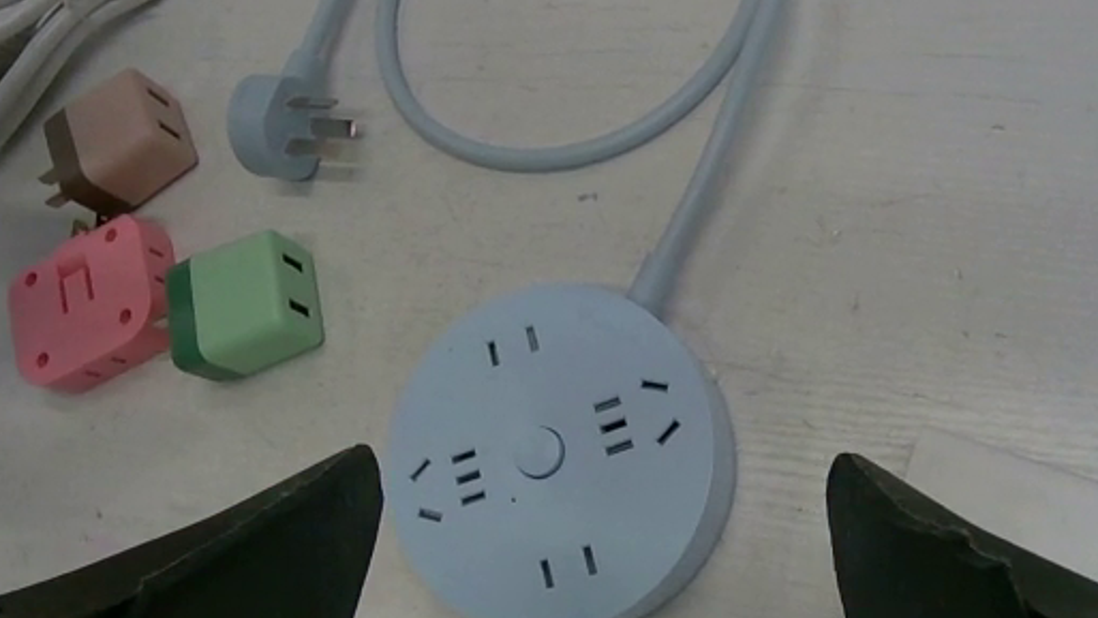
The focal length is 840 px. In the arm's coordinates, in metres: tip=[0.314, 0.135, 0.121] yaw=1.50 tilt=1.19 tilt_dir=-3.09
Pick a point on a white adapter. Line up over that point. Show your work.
White adapter: at (561, 447)
Where the gripper would land: (695, 522)
Gap right in the picture ≈ -0.038 m
Gap up in the picture ≈ 0.021 m
Picture right, in the arm's axes = (cos(yaw), sin(yaw)) = (cos(1.50), sin(1.50)) = (0.071, 0.997)
Picture up, in the arm's axes = (-sin(yaw), cos(yaw)) = (-0.997, 0.071)
Move = gap right * picture right + gap up * picture up = -0.038 * (0.071, 0.997) + 0.021 * (-0.997, 0.071) = (-0.024, -0.036) m
Goal = tip + move = (0.314, 0.135) + (-0.024, -0.036) = (0.290, 0.099) m
Distance to move = sqrt((-0.024)^2 + (-0.036)^2) = 0.043 m
Already lined up (within 0.02 m)? 0.043 >= 0.02, so no
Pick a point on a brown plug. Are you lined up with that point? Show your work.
Brown plug: at (118, 142)
Where the gripper would land: (695, 522)
Gap right in the picture ≈ -0.221 m
Gap up in the picture ≈ 0.149 m
Picture right, in the arm's axes = (cos(yaw), sin(yaw)) = (cos(1.50), sin(1.50)) = (0.071, 0.997)
Picture up, in the arm's axes = (-sin(yaw), cos(yaw)) = (-0.997, 0.071)
Move = gap right * picture right + gap up * picture up = -0.221 * (0.071, 0.997) + 0.149 * (-0.997, 0.071) = (-0.164, -0.210) m
Goal = tip + move = (0.314, 0.135) + (-0.164, -0.210) = (0.150, -0.075) m
Distance to move = sqrt((-0.164)^2 + (-0.210)^2) = 0.266 m
Lined up (within 0.02 m)? 0.266 >= 0.02, so no
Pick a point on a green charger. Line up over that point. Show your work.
Green charger: at (242, 298)
Where the gripper would land: (695, 522)
Gap right in the picture ≈ -0.154 m
Gap up in the picture ≈ 0.078 m
Picture right, in the arm's axes = (cos(yaw), sin(yaw)) = (cos(1.50), sin(1.50)) = (0.071, 0.997)
Picture up, in the arm's axes = (-sin(yaw), cos(yaw)) = (-0.997, 0.071)
Move = gap right * picture right + gap up * picture up = -0.154 * (0.071, 0.997) + 0.078 * (-0.997, 0.071) = (-0.089, -0.148) m
Goal = tip + move = (0.314, 0.135) + (-0.089, -0.148) = (0.225, -0.013) m
Distance to move = sqrt((-0.089)^2 + (-0.148)^2) = 0.173 m
Already lined up (within 0.02 m)? 0.173 >= 0.02, so no
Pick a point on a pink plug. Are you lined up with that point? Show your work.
Pink plug: at (86, 309)
Where the gripper would land: (695, 522)
Gap right in the picture ≈ -0.237 m
Gap up in the picture ≈ 0.086 m
Picture right, in the arm's axes = (cos(yaw), sin(yaw)) = (cos(1.50), sin(1.50)) = (0.071, 0.997)
Picture up, in the arm's axes = (-sin(yaw), cos(yaw)) = (-0.997, 0.071)
Move = gap right * picture right + gap up * picture up = -0.237 * (0.071, 0.997) + 0.086 * (-0.997, 0.071) = (-0.103, -0.230) m
Goal = tip + move = (0.314, 0.135) + (-0.103, -0.230) = (0.211, -0.095) m
Distance to move = sqrt((-0.103)^2 + (-0.230)^2) = 0.252 m
Lined up (within 0.02 m)? 0.252 >= 0.02, so no
